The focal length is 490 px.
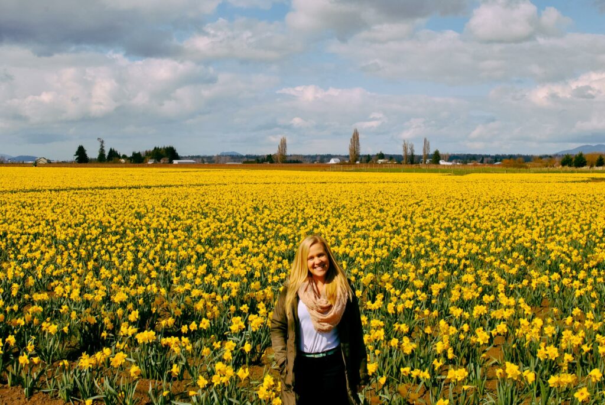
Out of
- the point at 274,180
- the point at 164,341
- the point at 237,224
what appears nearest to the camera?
the point at 164,341

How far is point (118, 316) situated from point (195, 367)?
1.86 m

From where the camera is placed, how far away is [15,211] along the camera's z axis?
18.6m

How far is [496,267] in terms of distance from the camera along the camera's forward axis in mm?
10031

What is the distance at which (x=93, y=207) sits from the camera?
20.2 m

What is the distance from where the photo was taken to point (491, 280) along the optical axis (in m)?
9.48

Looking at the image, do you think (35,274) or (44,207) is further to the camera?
(44,207)

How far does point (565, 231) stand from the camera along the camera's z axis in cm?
1502

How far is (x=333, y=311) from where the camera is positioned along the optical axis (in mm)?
3830

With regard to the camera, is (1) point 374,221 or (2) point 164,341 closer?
(2) point 164,341

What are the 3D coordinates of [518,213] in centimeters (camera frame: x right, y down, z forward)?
(811, 40, 1855)

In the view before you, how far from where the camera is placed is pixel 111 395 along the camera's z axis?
5012 millimetres

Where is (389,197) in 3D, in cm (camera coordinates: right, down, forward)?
(445, -27, 2538)

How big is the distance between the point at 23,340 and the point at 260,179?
1508 inches

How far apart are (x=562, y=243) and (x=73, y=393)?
11495 mm

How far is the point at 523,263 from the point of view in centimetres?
962

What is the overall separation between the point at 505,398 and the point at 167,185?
33.2 metres

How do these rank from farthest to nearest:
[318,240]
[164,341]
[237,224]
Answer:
1. [237,224]
2. [164,341]
3. [318,240]

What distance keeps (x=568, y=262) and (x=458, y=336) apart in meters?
5.47

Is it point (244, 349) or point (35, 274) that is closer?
point (244, 349)

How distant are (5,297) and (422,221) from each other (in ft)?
38.3

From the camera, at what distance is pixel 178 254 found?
36.4 feet

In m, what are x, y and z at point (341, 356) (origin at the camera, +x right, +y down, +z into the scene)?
(0.32, 1.26, 4.04)
